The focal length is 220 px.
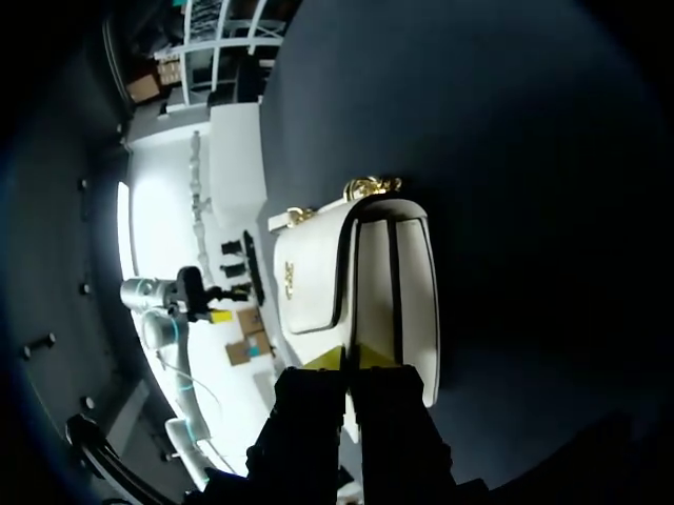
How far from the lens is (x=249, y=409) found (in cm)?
245.2

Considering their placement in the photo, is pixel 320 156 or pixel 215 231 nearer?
pixel 320 156

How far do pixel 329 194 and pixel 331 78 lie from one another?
130 mm

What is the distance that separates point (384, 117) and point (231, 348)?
2930 mm

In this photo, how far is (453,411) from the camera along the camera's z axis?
0.12m

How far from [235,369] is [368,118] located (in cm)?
312.4

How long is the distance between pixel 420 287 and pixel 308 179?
210mm

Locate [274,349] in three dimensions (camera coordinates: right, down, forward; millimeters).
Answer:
(-958, 1136, 2620)

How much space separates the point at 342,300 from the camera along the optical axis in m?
0.11

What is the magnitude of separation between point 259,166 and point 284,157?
0.21 m

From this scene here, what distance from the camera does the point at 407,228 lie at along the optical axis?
125mm

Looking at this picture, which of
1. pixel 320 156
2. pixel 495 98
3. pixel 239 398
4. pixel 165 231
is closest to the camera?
pixel 495 98

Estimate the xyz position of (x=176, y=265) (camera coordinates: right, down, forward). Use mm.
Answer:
(-2023, 44, 2061)

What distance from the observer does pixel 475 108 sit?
0.08 meters

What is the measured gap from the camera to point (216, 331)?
2.32 m

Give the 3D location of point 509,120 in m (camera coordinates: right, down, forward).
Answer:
(0.071, -0.063, 0.064)

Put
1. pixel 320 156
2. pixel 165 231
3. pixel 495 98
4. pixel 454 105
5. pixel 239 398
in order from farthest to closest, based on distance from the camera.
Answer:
pixel 239 398, pixel 165 231, pixel 320 156, pixel 454 105, pixel 495 98

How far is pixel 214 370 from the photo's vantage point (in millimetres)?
2265

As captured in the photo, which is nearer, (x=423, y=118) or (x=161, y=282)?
(x=423, y=118)

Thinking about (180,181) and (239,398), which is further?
(239,398)

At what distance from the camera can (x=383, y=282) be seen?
120 millimetres

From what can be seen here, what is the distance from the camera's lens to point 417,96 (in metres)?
0.10
